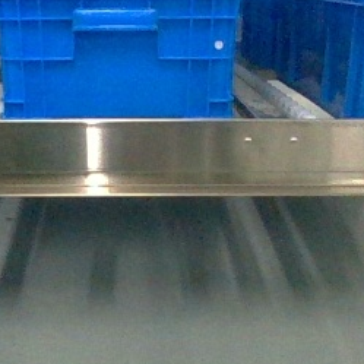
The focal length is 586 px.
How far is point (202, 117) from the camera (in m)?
0.768
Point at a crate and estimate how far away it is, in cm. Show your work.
Pixel: (117, 51)
Edge pixels: (1, 53), (234, 51)
Size in pixels = √((234 - 1)² + (53 - 51)²) = 233 px
Real size ≈ 29.5 cm
Distance from the camera = focal length · real size / size in pixels = 586 · 29.5 / 233 = 74.2 cm
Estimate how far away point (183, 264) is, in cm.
108.6
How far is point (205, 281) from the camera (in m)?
1.040
